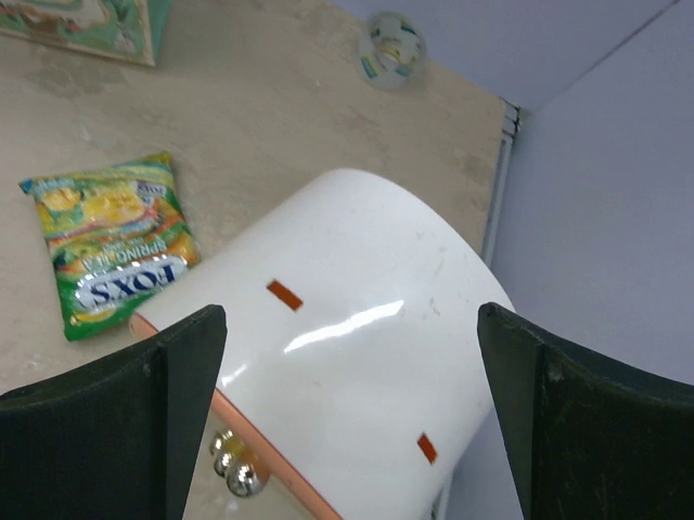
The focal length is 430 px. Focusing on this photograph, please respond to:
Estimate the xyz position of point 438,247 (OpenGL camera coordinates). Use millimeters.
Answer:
(51, 11, -256)

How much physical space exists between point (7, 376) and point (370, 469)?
1.146 feet

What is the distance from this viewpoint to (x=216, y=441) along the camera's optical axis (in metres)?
0.40

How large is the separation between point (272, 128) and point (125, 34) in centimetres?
17.7

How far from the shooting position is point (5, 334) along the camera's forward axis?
374mm

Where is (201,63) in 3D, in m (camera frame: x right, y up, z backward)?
(-0.186, 0.245, -0.511)

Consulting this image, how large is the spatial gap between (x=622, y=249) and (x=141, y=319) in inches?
17.38

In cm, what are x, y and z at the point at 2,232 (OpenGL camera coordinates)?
(-32.8, 3.1, -39.2)

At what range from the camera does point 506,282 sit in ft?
1.94

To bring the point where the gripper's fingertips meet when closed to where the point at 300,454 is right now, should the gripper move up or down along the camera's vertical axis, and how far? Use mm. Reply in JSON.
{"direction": "down", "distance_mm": 70}

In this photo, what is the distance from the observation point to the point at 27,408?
6.1 centimetres

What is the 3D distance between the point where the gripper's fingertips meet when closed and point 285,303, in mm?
79

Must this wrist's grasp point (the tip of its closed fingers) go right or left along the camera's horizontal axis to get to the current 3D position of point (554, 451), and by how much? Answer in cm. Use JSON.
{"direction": "right", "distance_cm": 4.5}

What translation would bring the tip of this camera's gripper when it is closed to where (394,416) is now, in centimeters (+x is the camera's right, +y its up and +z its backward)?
(2.2, -6.2, -6.9)

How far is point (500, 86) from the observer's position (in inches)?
26.47

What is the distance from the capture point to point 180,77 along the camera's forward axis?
496 millimetres

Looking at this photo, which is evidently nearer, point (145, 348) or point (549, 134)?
point (145, 348)

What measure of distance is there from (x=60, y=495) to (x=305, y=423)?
137mm

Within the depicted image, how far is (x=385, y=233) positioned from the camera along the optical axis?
0.824ft

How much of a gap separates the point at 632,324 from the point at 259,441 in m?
0.36

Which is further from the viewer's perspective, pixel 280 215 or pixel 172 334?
pixel 280 215

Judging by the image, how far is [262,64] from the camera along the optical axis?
0.54 metres

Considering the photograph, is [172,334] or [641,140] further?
[641,140]

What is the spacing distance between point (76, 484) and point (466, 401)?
0.700ft

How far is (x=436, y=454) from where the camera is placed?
230mm

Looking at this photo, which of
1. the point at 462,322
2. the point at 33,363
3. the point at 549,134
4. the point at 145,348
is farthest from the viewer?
the point at 549,134

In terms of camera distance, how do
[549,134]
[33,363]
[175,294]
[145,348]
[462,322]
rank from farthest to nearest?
1. [549,134]
2. [33,363]
3. [462,322]
4. [175,294]
5. [145,348]
